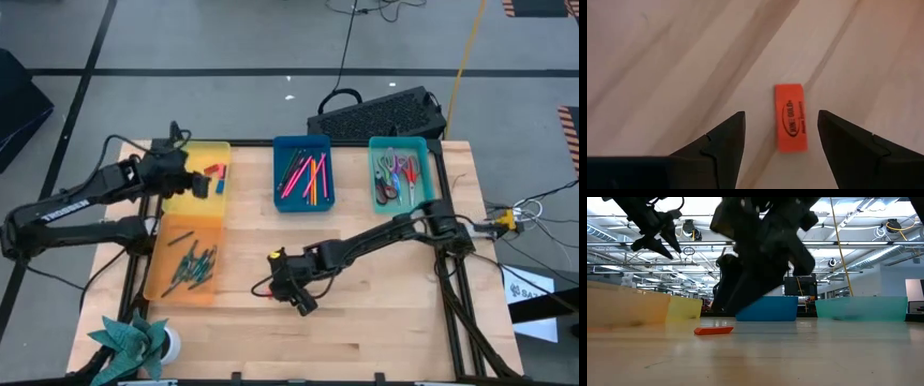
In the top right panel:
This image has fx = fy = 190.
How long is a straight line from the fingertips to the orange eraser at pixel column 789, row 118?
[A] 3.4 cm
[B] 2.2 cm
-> B
